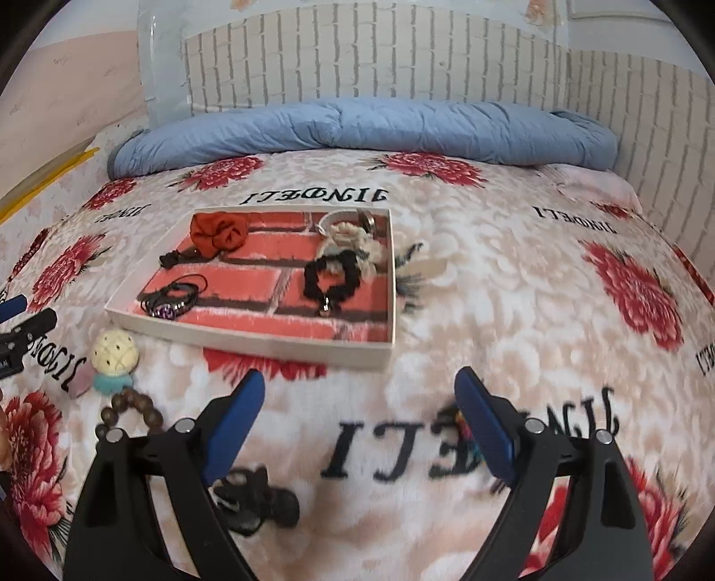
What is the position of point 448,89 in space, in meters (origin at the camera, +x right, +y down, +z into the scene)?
(0.392, -0.883, 0.906)

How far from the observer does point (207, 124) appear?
73.2 cm

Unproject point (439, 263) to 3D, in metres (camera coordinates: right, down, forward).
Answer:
(0.100, -0.036, 0.332)

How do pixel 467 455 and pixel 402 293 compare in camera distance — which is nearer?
pixel 467 455

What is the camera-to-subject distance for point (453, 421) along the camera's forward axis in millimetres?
190

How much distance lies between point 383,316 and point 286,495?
186 millimetres

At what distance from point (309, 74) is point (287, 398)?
4.069ft

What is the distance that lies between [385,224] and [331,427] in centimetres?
28.8

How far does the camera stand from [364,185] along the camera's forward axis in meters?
0.517

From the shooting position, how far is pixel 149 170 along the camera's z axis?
0.759 metres

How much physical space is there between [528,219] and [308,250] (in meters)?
0.406

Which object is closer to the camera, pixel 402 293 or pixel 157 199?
pixel 402 293

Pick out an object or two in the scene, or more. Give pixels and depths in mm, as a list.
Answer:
- tray [268,347]: 218 mm

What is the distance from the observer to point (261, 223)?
0.401 m

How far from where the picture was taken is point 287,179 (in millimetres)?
557

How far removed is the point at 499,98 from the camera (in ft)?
2.918

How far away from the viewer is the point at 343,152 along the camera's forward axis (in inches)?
28.28

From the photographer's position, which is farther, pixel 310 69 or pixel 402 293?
pixel 310 69
